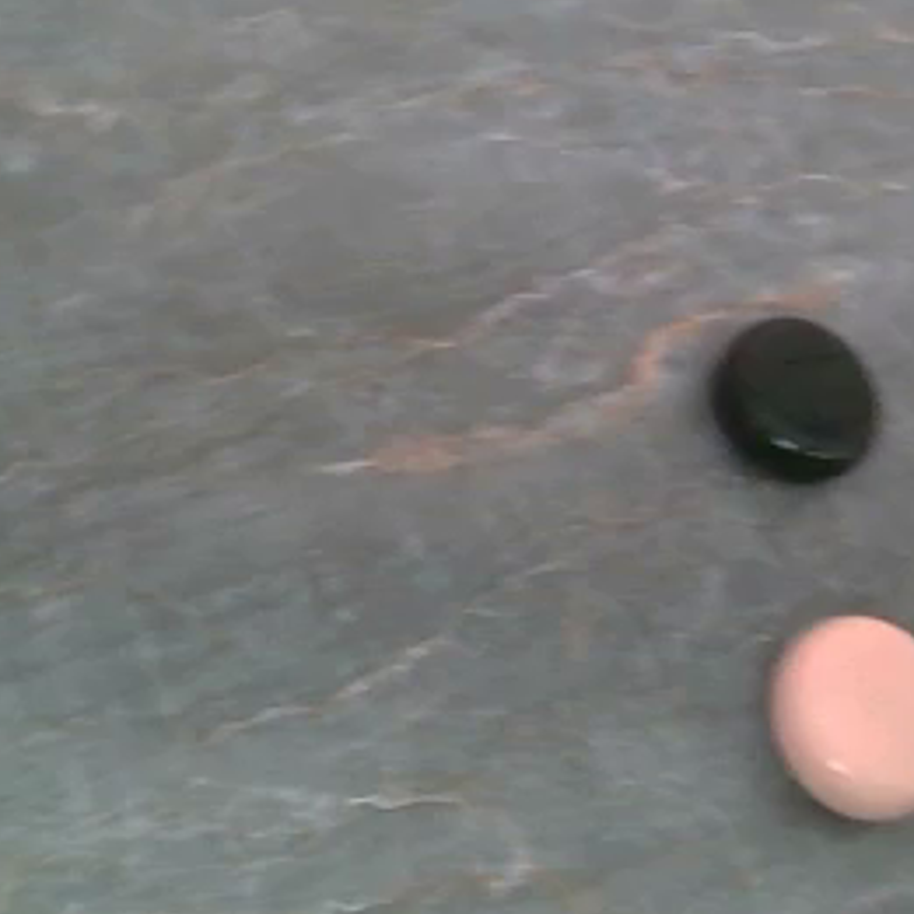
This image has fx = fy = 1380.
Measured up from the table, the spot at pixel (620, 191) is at 0.0 cm.
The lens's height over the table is 31.3 cm.
